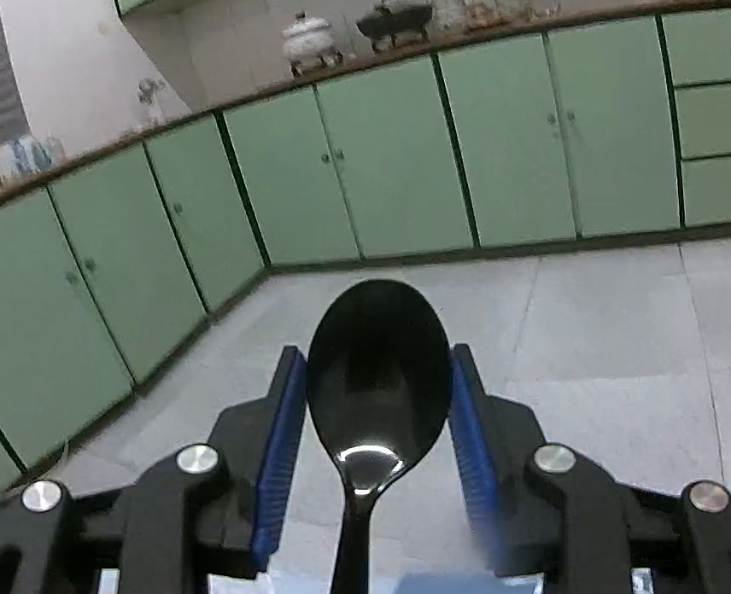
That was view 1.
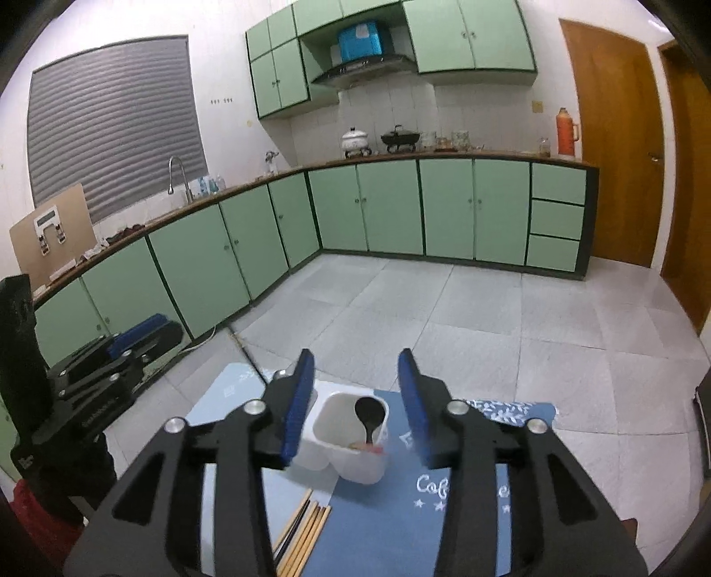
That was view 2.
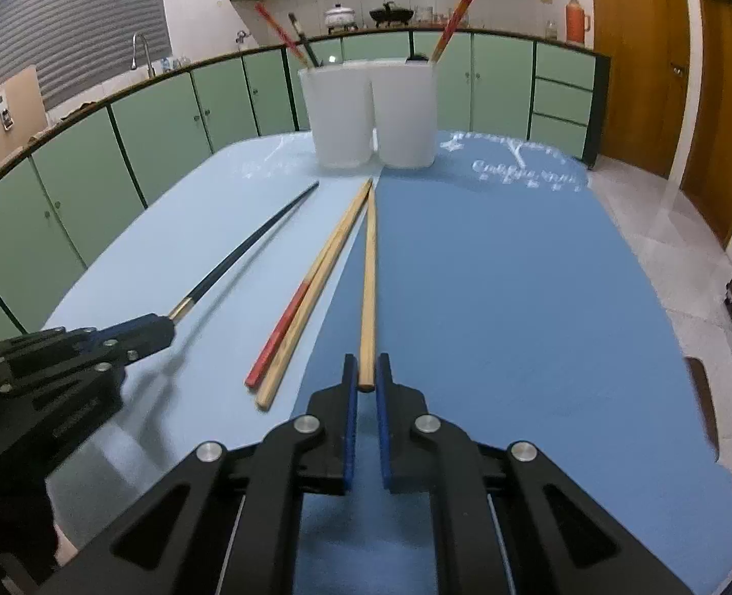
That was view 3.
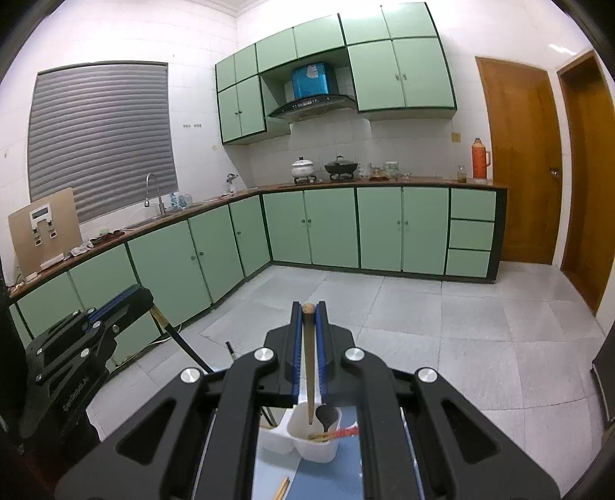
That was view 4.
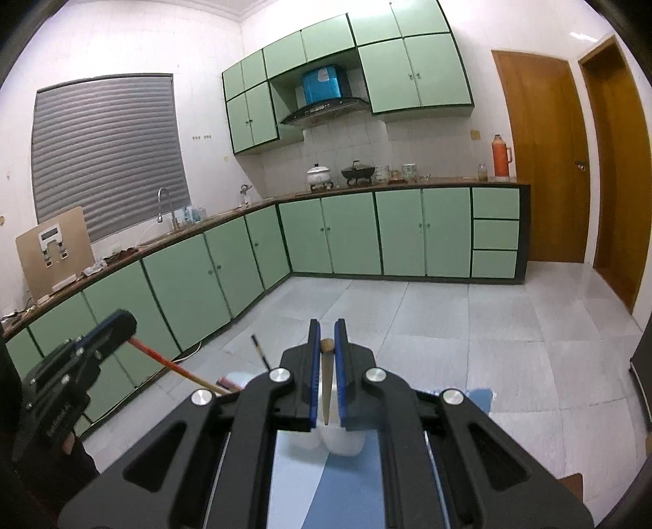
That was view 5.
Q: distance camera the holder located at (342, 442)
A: 1.0 ft
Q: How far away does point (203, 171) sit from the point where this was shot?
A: 6.8 ft
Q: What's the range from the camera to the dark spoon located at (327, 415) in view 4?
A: 0.9 ft
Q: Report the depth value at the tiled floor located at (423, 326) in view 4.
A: 4.1 ft
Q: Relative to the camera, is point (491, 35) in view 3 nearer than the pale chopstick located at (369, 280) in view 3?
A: No
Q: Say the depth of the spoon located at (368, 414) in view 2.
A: 0.9 ft
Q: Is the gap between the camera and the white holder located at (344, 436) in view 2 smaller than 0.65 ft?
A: No
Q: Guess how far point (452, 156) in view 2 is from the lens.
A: 4.8 ft
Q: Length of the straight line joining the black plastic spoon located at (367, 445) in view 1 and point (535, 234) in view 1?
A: 5.6 ft
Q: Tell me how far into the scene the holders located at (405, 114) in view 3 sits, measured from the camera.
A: 0.9 ft
